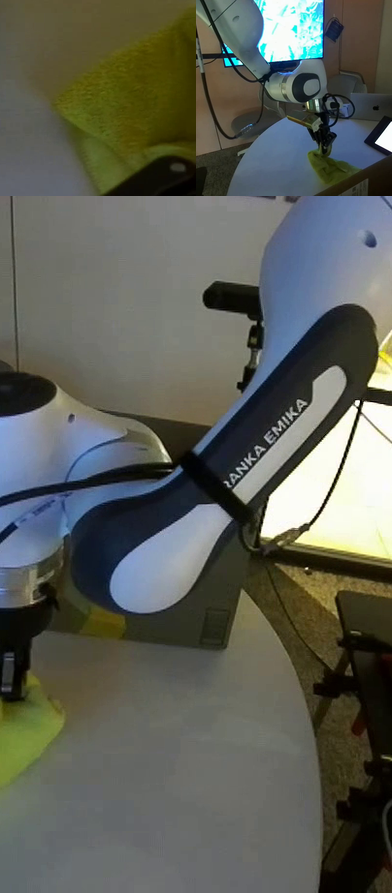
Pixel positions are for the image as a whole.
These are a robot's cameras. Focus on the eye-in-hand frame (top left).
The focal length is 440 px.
I need to know: is point (58, 174) nearer the camera than the towel @ (141, 93) is?

No.

I need to know: is point (183, 19) nearer the camera than point (19, 75) is?

Yes.

I need to know: is point (16, 47) nearer the camera than point (154, 98) is?

No.

Give me the depth of point (116, 137).

Maybe 0.287 m.

